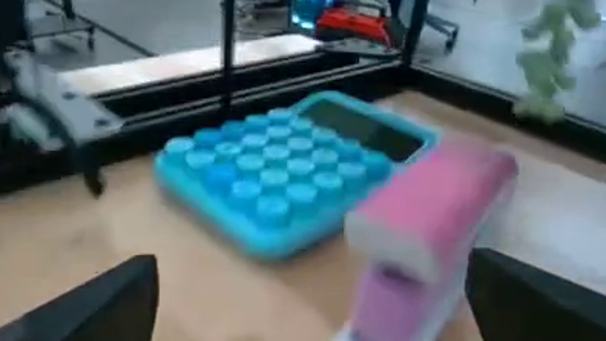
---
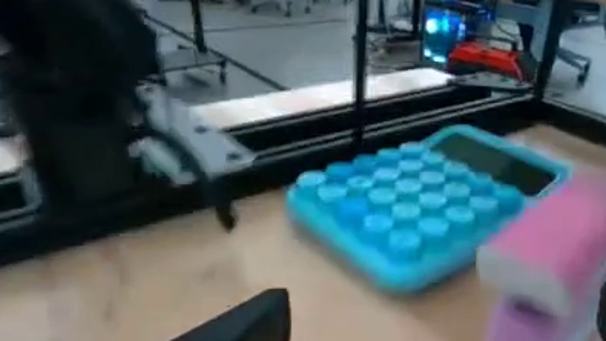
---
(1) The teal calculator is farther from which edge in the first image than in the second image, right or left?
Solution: Right
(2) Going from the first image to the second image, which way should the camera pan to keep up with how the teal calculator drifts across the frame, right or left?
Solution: Right
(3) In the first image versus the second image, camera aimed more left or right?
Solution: Right
